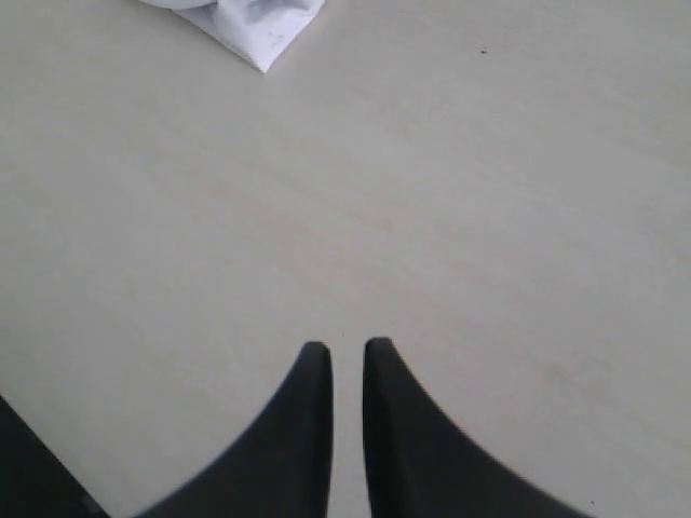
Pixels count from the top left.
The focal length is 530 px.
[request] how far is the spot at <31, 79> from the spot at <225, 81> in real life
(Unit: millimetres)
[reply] 191 mm
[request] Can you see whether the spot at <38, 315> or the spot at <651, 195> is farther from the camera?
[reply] the spot at <38, 315>
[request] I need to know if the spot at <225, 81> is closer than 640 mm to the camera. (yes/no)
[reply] yes
